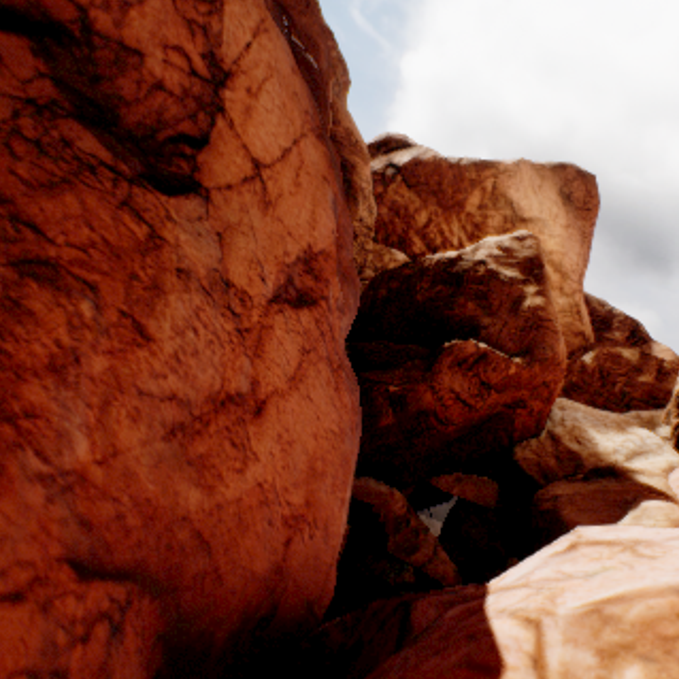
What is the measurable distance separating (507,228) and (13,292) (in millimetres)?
41221

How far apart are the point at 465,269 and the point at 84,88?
23414mm

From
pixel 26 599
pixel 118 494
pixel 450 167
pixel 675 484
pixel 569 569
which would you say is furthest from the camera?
pixel 450 167

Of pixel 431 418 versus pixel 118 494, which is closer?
pixel 118 494

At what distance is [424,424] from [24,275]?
22.7m

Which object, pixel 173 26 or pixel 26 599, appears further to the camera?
pixel 173 26

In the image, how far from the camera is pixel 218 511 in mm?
9831

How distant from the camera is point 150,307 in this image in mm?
8963

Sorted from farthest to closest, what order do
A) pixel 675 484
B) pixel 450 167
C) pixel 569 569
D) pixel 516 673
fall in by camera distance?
pixel 450 167
pixel 675 484
pixel 569 569
pixel 516 673

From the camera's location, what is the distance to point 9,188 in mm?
7758

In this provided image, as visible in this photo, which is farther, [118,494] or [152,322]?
[152,322]

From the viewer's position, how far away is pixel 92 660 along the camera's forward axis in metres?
6.78

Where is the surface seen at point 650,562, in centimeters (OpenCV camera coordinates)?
(396, 282, 828)

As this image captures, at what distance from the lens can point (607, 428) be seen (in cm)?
3361

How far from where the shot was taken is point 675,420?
33075 mm

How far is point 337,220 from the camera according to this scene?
51.0 ft

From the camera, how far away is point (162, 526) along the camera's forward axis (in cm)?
843

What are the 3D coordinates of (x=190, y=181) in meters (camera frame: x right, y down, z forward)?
(-2.35, -2.58, 11.38)

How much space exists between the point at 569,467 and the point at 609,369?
15478 millimetres

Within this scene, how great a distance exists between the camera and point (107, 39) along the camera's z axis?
10.8 meters

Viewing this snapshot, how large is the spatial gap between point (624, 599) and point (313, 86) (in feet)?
50.1

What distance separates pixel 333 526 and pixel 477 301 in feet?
62.8

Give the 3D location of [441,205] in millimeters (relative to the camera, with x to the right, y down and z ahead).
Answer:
(7131, -9165, 45695)
